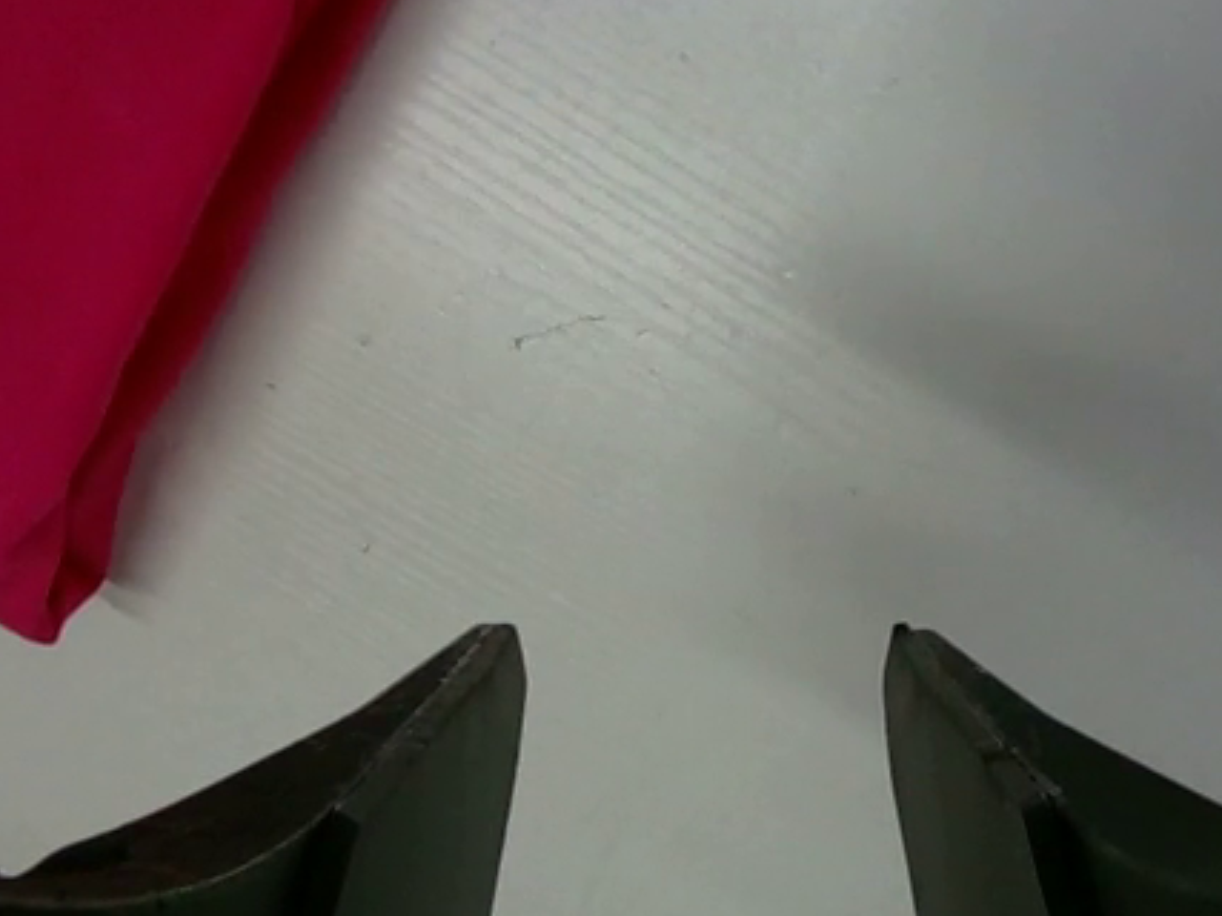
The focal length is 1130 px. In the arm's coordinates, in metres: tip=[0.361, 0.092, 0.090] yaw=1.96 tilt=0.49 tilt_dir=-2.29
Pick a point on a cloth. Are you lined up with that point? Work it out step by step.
Cloth: at (81, 27)
Where the gripper would land: (806, 425)
Offset right in the image ≈ -0.138 m
Offset up in the image ≈ 0.076 m
Image right, in the arm's axes = (cos(yaw), sin(yaw)) = (cos(1.96), sin(1.96)) = (-0.379, 0.925)
Image up, in the arm's axes = (-sin(yaw), cos(yaw)) = (-0.925, -0.379)
Move = offset right × image right + offset up × image up = -0.138 × (-0.379, 0.925) + 0.076 × (-0.925, -0.379) = (-0.018, -0.156) m
Target = tip + move = (0.361, 0.092) + (-0.018, -0.156) = (0.343, -0.064) m
Distance to move = √((-0.018)² + (-0.156)²) = 0.157 m
Lined up (within 0.02 m)? 0.157 ≥ 0.02, so no
